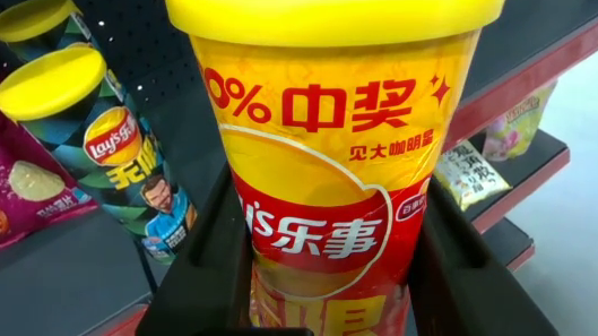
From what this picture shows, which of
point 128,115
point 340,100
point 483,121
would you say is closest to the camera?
point 340,100

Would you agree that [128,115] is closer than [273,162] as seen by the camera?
No

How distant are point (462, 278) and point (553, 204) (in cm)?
159.7

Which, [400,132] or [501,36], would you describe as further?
[501,36]

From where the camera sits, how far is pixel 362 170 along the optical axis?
0.073m

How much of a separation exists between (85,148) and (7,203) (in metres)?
0.225

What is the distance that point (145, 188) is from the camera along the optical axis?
0.969 feet

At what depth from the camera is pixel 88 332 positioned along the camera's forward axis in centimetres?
33.8

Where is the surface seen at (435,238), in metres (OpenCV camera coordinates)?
(0.032, 0.017, 0.089)

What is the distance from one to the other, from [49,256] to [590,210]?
1633 mm

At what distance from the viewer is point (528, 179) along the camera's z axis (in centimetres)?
86.9

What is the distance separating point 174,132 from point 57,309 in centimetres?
25.0

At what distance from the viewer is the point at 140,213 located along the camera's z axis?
1.011 ft

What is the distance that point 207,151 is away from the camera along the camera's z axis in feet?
1.561

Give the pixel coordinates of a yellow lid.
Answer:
[337, 6]

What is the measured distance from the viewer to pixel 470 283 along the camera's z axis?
75 mm

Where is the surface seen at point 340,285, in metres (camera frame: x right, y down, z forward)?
(0.010, 0.029, 0.092)

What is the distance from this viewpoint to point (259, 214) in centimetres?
8.6
